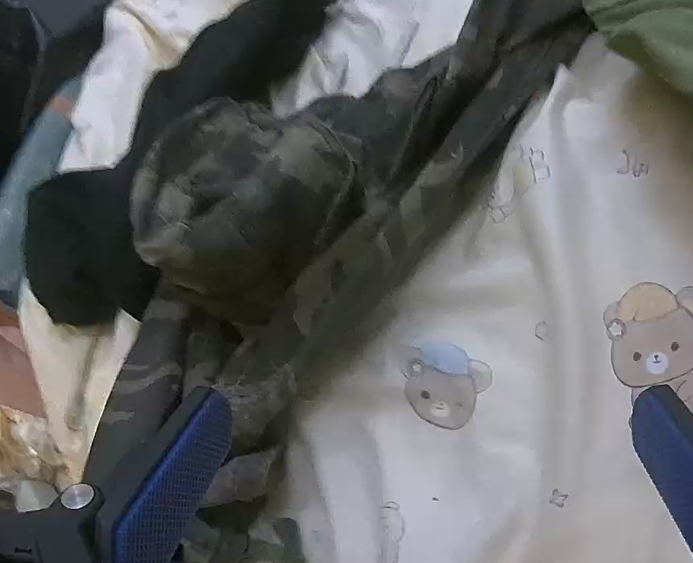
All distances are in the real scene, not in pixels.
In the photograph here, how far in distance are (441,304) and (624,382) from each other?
0.392 feet

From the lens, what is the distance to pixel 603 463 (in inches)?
7.62

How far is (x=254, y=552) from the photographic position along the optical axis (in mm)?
316

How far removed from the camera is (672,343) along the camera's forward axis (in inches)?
7.43

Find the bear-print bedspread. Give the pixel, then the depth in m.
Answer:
(533, 522), 0.206 m

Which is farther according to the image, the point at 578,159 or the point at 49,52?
the point at 49,52

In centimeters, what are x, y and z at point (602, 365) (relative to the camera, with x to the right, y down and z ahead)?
(12.0, 4.2, 21.1)

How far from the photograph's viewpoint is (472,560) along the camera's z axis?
21.8cm

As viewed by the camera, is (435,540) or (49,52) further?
(49,52)

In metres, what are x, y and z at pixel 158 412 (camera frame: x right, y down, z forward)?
(-0.128, 0.087, 0.308)

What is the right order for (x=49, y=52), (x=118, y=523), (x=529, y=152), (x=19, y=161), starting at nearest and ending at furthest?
1. (x=118, y=523)
2. (x=529, y=152)
3. (x=19, y=161)
4. (x=49, y=52)

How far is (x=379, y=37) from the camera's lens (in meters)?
0.446

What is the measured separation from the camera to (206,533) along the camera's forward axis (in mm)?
299

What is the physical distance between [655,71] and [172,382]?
13.33 inches

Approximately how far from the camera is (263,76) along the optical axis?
1.616 ft

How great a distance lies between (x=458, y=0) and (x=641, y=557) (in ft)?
1.431

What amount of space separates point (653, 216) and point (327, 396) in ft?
0.768

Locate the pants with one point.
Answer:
[307, 200]

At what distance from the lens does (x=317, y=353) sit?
1.070ft
